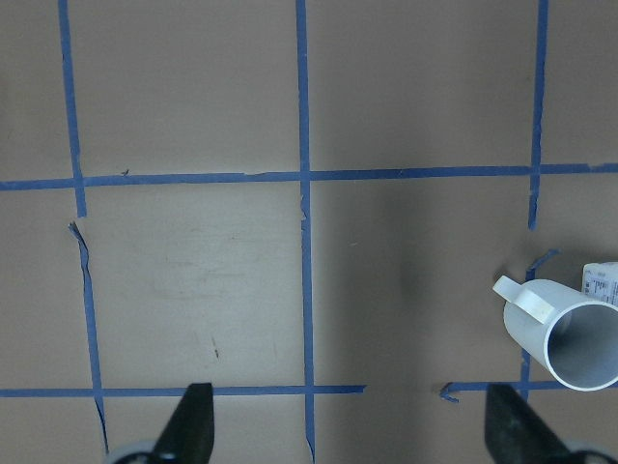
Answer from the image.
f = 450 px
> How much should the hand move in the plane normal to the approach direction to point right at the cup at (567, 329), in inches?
right 10.3 inches, down 3.1 inches
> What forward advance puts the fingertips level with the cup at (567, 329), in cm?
~31.1 centimetres
